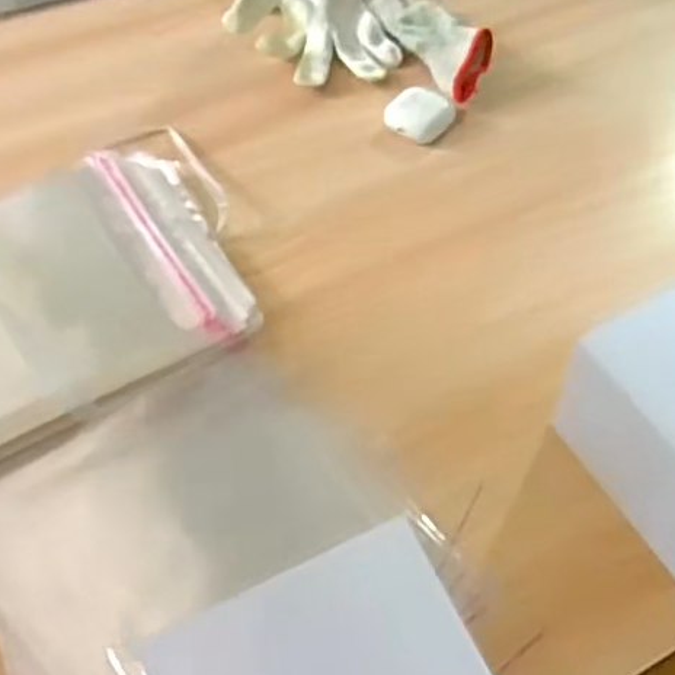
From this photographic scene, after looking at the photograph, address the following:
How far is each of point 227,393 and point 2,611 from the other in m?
0.17

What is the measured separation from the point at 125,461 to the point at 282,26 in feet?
1.43

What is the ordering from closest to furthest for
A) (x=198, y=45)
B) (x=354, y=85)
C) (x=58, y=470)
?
(x=58, y=470)
(x=354, y=85)
(x=198, y=45)

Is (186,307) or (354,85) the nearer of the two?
(186,307)

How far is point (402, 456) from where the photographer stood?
513 millimetres

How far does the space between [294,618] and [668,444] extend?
0.21m

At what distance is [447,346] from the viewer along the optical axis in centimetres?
54.1

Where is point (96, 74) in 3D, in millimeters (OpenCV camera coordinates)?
(-219, -242, 801)

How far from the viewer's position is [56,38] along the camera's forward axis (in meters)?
0.82

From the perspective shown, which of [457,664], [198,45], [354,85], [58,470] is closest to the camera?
[457,664]

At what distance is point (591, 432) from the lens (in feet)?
1.57

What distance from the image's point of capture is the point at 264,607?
1.453 feet

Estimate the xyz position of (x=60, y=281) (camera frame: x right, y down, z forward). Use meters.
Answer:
(-0.177, -0.036, 0.566)

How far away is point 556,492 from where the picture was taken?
491 mm

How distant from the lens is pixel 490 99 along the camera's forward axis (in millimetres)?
697

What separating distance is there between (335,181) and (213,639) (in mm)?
359

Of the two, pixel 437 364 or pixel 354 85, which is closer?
pixel 437 364

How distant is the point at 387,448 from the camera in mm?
517

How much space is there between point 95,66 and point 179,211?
0.27 m

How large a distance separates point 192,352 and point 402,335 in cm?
13.4

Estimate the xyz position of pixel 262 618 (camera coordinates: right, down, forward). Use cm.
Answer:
(-3.7, 14.4, 44.0)

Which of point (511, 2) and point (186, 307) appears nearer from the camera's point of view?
point (186, 307)

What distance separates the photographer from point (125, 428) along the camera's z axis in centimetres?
52.7
